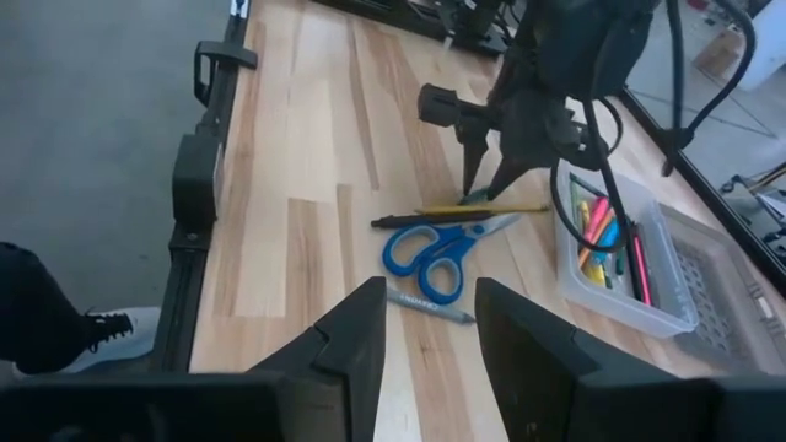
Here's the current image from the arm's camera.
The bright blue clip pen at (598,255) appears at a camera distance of 41.4 cm.
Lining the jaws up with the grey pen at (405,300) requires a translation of 0.2 cm left and 11.2 cm down.
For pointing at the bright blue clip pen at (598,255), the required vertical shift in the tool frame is down.
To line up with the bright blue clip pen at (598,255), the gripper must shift right.
